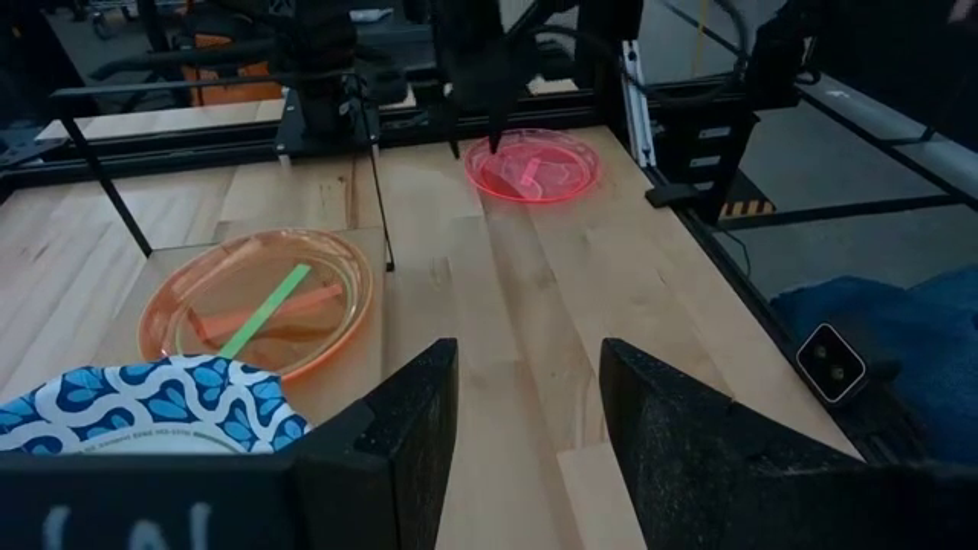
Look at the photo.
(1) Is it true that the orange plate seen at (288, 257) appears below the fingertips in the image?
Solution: no
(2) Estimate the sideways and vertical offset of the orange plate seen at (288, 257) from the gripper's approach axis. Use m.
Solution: left by 0.171 m, then down by 0.060 m
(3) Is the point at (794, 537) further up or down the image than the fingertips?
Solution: down
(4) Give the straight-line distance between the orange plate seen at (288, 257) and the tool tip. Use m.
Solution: 0.327 m
